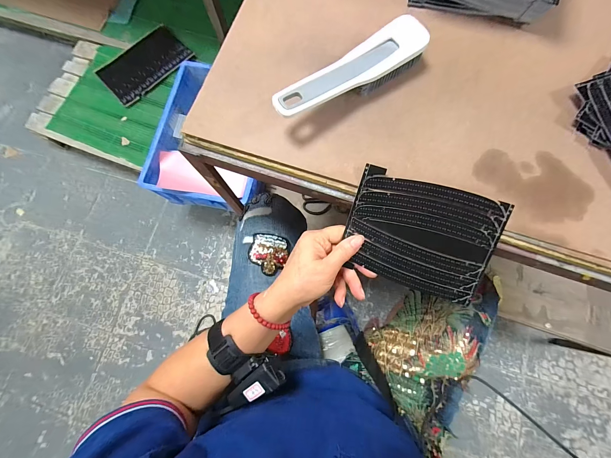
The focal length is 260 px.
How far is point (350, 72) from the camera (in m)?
0.275
